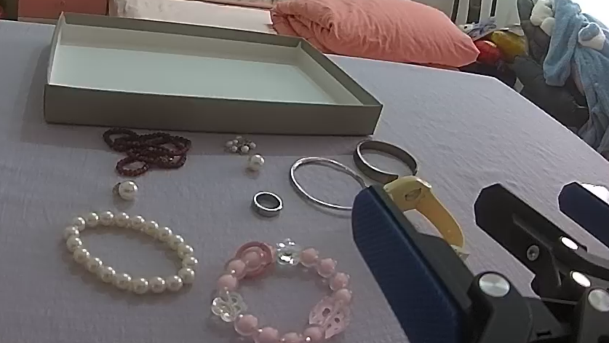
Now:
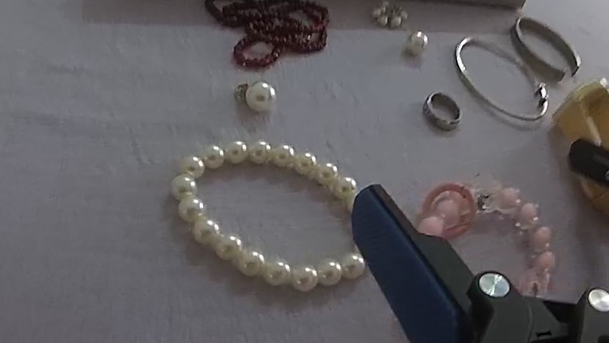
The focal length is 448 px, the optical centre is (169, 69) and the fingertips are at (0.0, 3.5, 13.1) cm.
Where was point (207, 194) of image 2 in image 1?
[85, 239]
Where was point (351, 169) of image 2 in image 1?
[184, 234]
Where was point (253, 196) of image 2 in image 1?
[115, 244]
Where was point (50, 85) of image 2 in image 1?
out of view
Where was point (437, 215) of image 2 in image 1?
[242, 260]
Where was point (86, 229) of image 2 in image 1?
[10, 251]
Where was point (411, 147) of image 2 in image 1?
[234, 225]
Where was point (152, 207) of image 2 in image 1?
[51, 244]
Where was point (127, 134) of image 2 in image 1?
[40, 206]
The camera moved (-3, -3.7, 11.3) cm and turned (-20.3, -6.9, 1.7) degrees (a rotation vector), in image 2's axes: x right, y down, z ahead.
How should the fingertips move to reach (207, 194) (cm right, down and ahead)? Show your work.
Same point in image 1: (85, 239)
Lens distortion: too large to triangulate
Estimated depth ≈ 16.2 cm
Right of the camera ≈ 1.4 cm
Down from the camera ≈ 4.7 cm
Offset = (right, down, depth) - fingertips = (1.4, 4.7, 16.2) - (0.0, 3.5, 13.1) = (1.4, 1.2, 3.1) cm
Is that point where the fingertips would close? no
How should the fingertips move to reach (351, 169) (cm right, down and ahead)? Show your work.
Same point in image 1: (184, 234)
Lens distortion: too large to triangulate
Estimated depth ≈ 17.3 cm
Right of the camera ≈ 7.6 cm
Down from the camera ≈ 4.2 cm
Offset = (right, down, depth) - fingertips = (7.6, 4.2, 17.3) - (0.0, 3.5, 13.1) = (7.6, 0.7, 4.2) cm
Is that point where the fingertips would close? no
